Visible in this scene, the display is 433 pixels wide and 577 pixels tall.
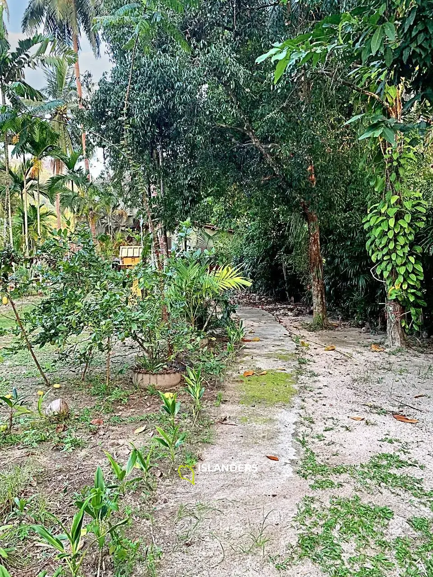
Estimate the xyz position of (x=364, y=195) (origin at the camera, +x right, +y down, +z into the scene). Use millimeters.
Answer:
(1903, -1190, 5117)

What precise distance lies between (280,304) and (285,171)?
12.7 feet

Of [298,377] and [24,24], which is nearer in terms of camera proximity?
[298,377]

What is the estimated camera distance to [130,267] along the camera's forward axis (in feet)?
10.6

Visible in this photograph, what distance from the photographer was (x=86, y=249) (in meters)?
2.99

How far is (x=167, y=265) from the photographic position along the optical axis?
10.4 ft

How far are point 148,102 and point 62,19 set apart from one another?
12.7 metres

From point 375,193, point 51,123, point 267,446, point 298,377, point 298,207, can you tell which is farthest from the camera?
point 51,123

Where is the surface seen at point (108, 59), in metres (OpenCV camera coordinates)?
(-1.40, -2.95, 5.13)

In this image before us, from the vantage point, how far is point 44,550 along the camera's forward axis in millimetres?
1454

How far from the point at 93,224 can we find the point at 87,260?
28.4ft

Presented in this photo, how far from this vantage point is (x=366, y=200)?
4.30 m

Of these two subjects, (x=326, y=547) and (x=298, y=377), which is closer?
(x=326, y=547)

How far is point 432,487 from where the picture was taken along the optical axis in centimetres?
182

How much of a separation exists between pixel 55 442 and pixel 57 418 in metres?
0.30

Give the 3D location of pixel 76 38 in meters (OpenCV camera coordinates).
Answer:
(-4.88, -8.74, 13.89)

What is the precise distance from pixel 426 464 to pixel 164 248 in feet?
10.8

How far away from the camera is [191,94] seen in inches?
174

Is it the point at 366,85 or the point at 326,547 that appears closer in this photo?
the point at 326,547

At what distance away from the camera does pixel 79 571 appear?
1.33m

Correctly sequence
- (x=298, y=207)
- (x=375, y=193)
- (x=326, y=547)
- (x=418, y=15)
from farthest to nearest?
1. (x=298, y=207)
2. (x=375, y=193)
3. (x=418, y=15)
4. (x=326, y=547)

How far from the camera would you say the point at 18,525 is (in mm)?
1556

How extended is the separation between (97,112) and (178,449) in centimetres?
435
